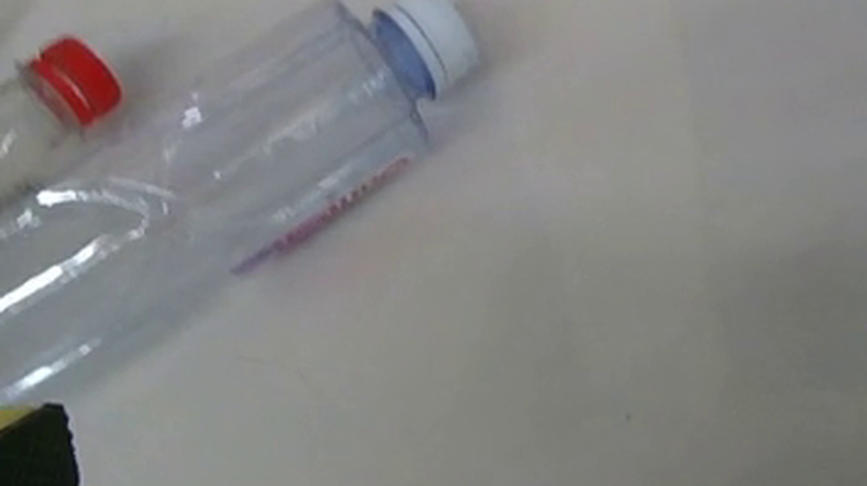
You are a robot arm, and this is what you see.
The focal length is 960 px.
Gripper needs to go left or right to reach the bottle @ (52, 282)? left
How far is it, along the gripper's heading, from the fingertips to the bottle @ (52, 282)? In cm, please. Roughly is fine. 13
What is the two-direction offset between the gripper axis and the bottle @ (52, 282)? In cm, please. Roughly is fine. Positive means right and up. [-13, -8]
